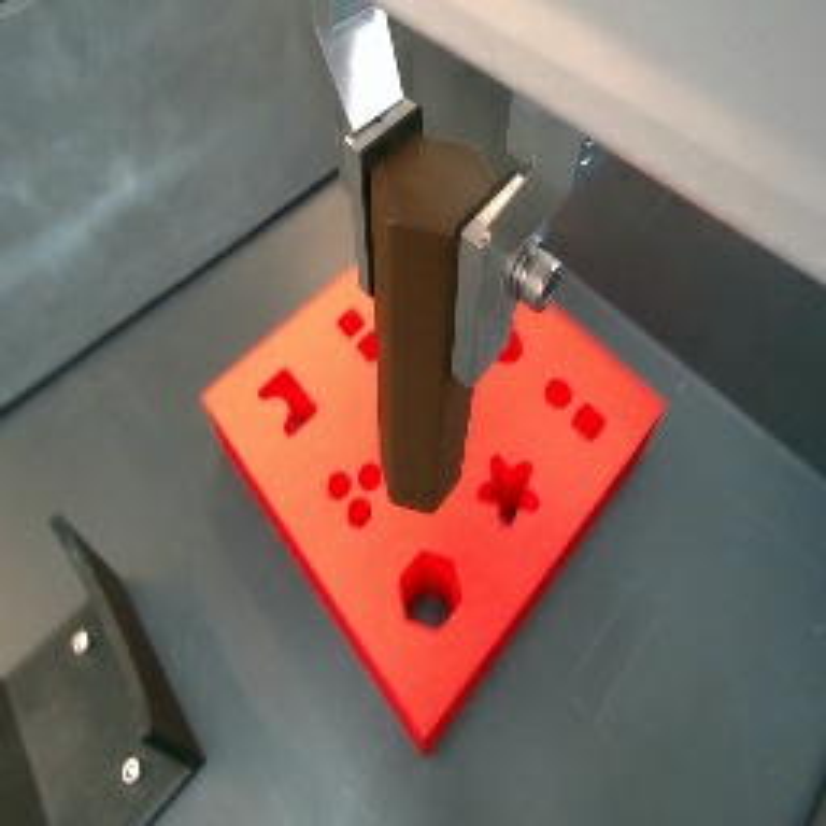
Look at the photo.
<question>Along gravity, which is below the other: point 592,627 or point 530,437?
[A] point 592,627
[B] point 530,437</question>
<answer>A</answer>
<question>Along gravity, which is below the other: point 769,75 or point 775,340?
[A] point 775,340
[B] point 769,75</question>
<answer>A</answer>
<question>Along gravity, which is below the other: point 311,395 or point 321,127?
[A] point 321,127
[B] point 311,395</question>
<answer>A</answer>
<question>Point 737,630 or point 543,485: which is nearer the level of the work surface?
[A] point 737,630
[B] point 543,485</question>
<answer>A</answer>
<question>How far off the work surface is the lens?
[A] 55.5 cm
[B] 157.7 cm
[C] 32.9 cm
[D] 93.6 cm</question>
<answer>C</answer>
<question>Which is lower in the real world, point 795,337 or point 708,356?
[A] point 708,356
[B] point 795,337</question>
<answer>A</answer>
